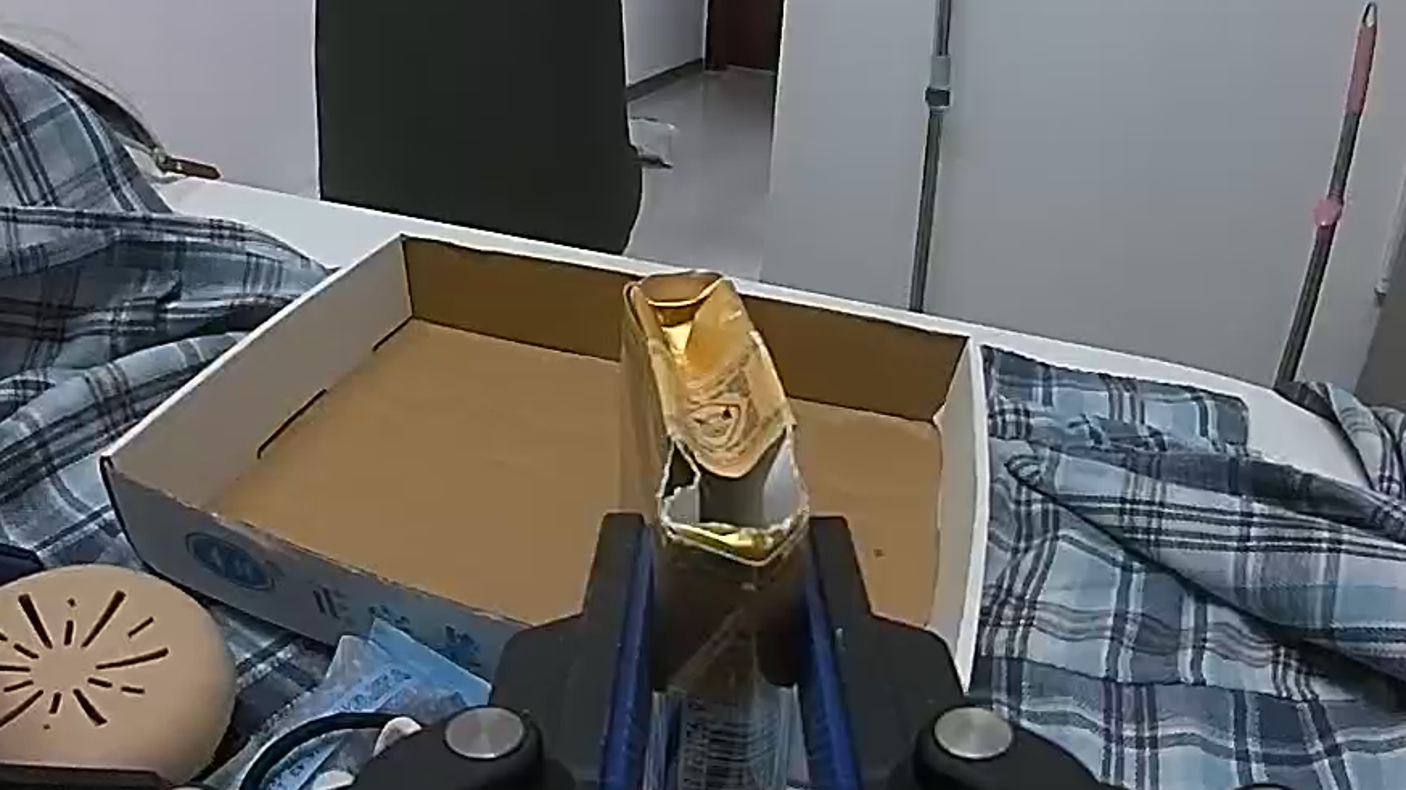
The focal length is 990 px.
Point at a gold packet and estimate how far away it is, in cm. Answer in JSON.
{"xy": [708, 417], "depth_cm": 11.2}
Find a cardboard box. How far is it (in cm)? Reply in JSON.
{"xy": [404, 446], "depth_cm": 33.7}
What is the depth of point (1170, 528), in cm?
30.1
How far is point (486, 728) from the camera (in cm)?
7.5
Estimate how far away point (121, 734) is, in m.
0.16
